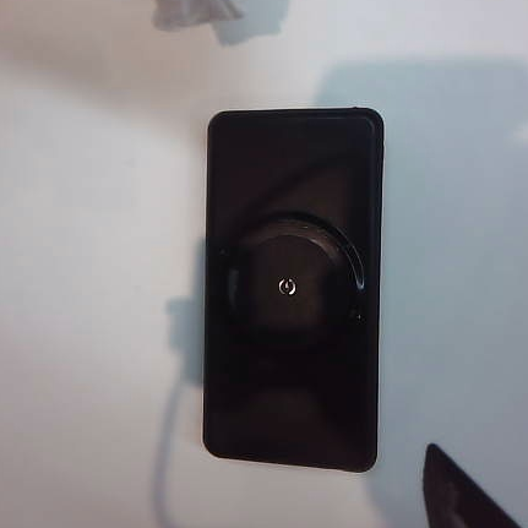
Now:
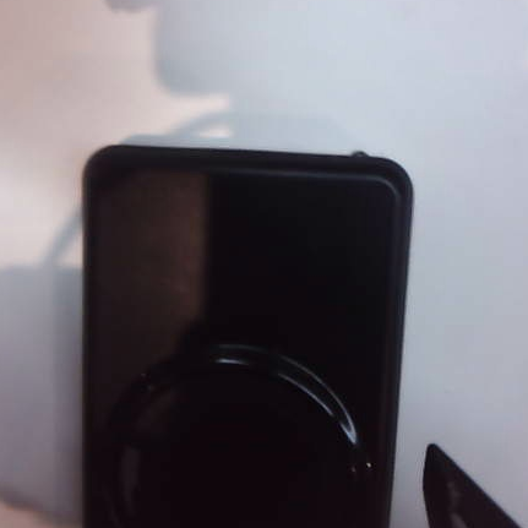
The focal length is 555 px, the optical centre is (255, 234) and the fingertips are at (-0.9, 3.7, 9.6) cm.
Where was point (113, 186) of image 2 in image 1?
[225, 130]
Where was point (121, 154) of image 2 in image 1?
[228, 115]
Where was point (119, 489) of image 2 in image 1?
[226, 294]
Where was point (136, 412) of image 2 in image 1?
[236, 249]
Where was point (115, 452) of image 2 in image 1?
[224, 273]
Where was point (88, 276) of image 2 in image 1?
[210, 177]
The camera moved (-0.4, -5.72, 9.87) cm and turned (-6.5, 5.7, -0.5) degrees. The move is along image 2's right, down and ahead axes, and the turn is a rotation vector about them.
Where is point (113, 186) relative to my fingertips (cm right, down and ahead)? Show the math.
Same point in image 1: (225, 130)
Lens distortion: small
Corrected for the turn = (225, 130) rotated by (6.5, -5.7, 0.5) degrees = (169, 61)
Parallax in y = 61 - 186 = -125 px
Pixels from centre = 61 - 234 = -173 px
Depth = (focal length * move down - pixels from centre * move ahead) / parallax = (555 * (-5.72) - (-173) * 9.87) / (-125) = (-3174.6 - (-1707.51)) / (-125) = -1467.09 / (-125) = 11.7 cm
Right of the camera = (x - centre x) * depth / focal length = (113 - 255) * 11.7 / 555 = -3.0 cm
Down from the camera = (y - centre y) * depth / focal length = (186 - 234) * 11.7 / 555 = -1.0 cm
Offset = (right, down, depth) - fingertips = (-3.0, -1.0, 11.7) - (-0.9, 3.7, 9.6) = (-2.1, -4.7, 2.1) cm
Would the fingertips close on that exact spot? no
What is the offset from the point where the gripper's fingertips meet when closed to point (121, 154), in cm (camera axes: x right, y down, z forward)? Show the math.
Same point in image 1: (228, 115)
Lens distortion: small
Corrected for the turn = (228, 115) rotated by (6.5, -5.7, 0.5) degrees = (172, 45)
Parallax in y = 45 - 154 = -109 px
Pixels from centre = 45 - 234 = -189 px
Depth = (focal length * move down - pixels from centre * move ahead) / parallax = (555 * (-5.72) - (-189) * 9.87) / (-109) = (-3174.6 - (-1865.43)) / (-109) = -1309.17 / (-109) = 12.0 cm
Right of the camera = (x - centre x) * depth / focal length = (121 - 255) * 12.0 / 555 = -2.9 cm
Down from the camera = (y - centre y) * depth / focal length = (154 - 234) * 12.0 / 555 = -1.7 cm
Offset = (right, down, depth) - fingertips = (-2.9, -1.7, 12.0) - (-0.9, 3.7, 9.6) = (-2.0, -5.4, 2.4) cm
Would the fingertips close on that exact spot? no
